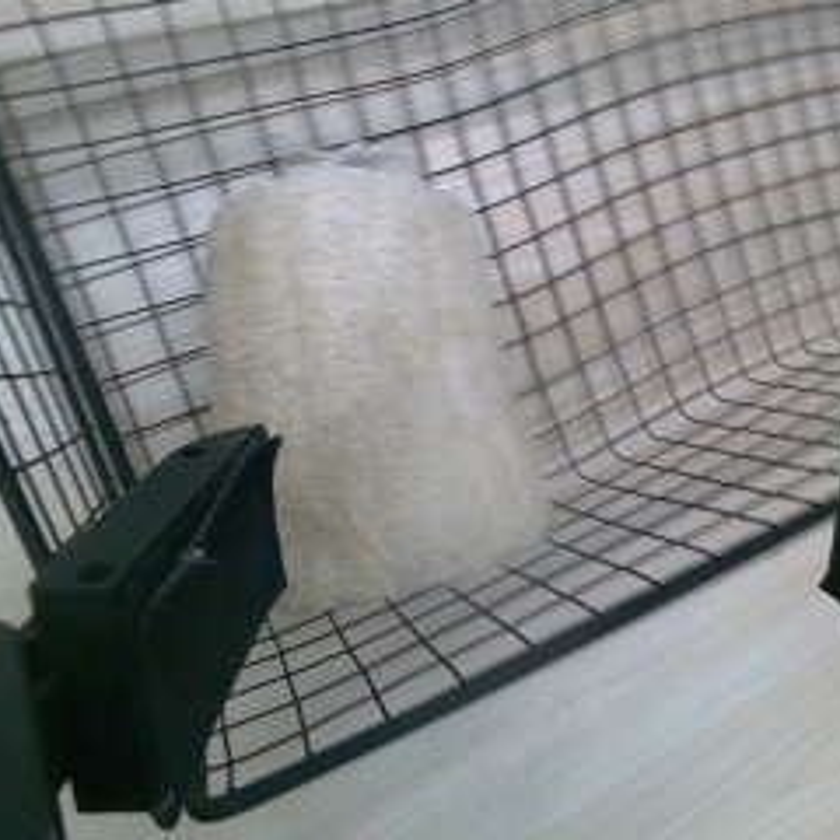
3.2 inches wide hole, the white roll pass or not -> Yes.
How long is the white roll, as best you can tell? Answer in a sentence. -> It measures roughly 3.1 inches.
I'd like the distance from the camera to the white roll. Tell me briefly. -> Approximately 5.2 inches.
